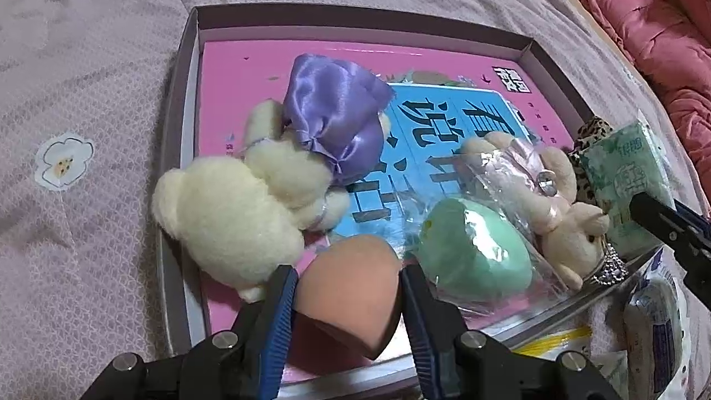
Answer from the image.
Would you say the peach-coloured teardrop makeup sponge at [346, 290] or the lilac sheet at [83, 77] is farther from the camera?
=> The lilac sheet is deeper.
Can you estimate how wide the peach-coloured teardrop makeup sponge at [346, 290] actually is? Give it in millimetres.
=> That'd be about 34 mm.
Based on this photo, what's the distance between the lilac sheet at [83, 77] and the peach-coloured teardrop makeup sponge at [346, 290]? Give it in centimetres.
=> Around 19.8 cm, point to point.
